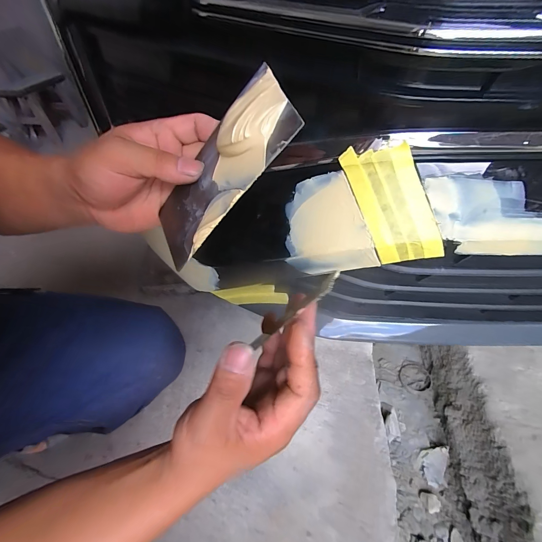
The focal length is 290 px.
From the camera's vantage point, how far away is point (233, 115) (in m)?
0.19

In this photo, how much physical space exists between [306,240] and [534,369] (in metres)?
0.73

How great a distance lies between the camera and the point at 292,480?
535 millimetres

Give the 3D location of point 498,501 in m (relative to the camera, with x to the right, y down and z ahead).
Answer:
(0.448, 0.454, 0.581)

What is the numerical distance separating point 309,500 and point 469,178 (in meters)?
0.56

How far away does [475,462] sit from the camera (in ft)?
2.13

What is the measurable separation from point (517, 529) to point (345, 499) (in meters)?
0.32

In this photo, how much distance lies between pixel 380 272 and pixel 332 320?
11.6 centimetres

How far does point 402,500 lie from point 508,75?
820mm

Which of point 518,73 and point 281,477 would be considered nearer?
point 518,73

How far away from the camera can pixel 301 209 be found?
0.905ft

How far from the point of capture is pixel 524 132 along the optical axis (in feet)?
0.70

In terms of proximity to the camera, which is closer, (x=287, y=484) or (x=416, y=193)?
(x=416, y=193)

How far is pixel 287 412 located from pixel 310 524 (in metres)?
0.46

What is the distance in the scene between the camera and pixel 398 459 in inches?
28.29

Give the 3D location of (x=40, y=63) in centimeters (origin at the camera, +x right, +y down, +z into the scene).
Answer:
(-120.0, -107.9, 153.7)

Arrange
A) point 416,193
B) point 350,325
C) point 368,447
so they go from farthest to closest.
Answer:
point 368,447 > point 350,325 > point 416,193

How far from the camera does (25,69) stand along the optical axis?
1505 millimetres

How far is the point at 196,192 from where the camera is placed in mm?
216

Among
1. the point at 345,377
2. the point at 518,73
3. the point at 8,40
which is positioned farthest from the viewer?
the point at 8,40

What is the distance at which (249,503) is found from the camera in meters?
0.52

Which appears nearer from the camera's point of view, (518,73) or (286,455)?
(518,73)

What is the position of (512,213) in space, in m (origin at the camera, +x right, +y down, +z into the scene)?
(0.187, -0.045, 0.228)
